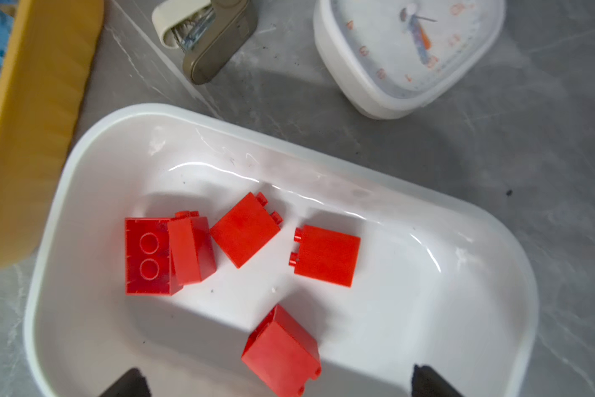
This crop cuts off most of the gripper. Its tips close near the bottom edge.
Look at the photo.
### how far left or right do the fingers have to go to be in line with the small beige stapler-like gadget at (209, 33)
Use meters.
Left 0.042 m.

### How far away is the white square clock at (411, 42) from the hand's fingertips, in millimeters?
181 mm.

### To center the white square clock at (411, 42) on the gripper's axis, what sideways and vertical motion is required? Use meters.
Right 0.079 m, then up 0.102 m.

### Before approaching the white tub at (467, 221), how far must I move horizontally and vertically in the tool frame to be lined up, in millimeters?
Right 100 mm, then up 23 mm.

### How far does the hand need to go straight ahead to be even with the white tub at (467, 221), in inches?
2.7 in.

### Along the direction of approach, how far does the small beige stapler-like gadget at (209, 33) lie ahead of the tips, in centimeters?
14.9 cm.

